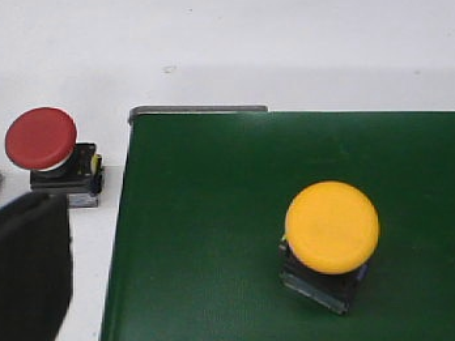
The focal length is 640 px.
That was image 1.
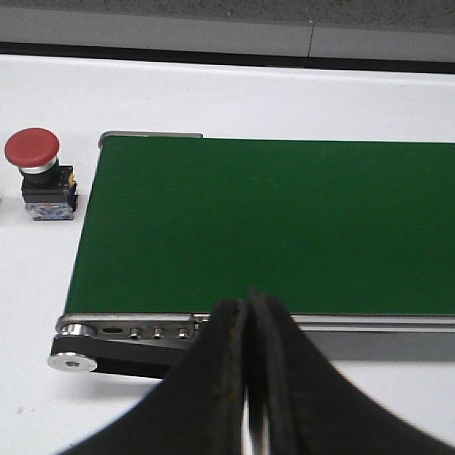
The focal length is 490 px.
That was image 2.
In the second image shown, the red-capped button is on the left.
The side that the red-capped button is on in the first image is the left.
